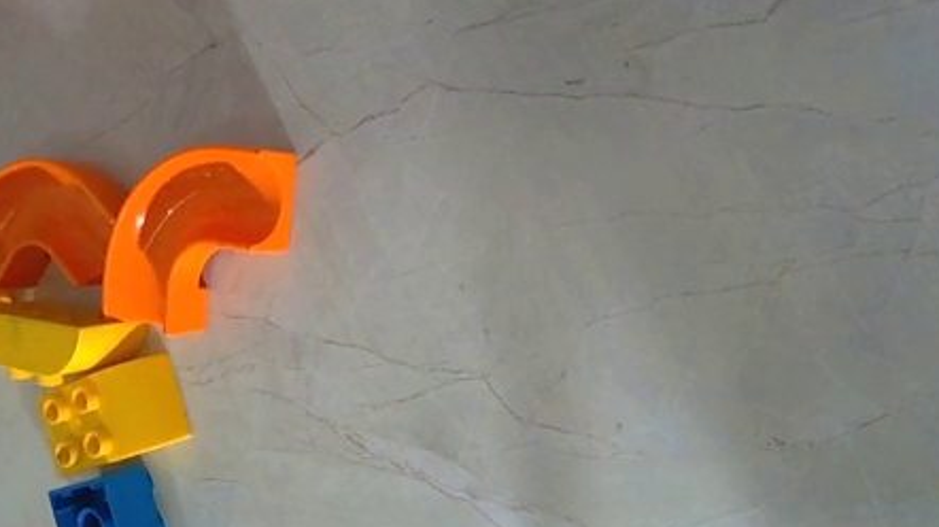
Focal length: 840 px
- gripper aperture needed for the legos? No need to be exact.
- approx. 3 centimeters
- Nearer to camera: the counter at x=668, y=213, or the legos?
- the counter
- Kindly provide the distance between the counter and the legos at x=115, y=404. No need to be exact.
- approx. 19 centimeters
